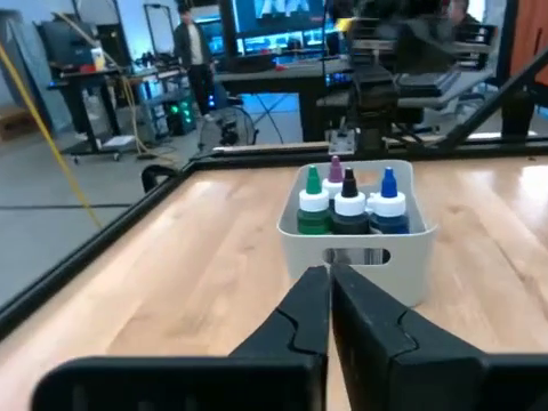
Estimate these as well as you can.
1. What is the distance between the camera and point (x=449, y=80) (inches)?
Roughly 41.1 in from the viewpoint.
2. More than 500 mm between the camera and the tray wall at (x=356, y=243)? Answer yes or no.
no
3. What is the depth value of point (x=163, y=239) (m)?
Depth: 0.528 m.
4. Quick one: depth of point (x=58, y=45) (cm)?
399.1 cm or so.
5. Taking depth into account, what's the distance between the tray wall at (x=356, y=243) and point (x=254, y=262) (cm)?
It comes to 16.9 cm.
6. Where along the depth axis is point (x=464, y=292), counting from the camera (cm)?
Approximately 34.5 cm.
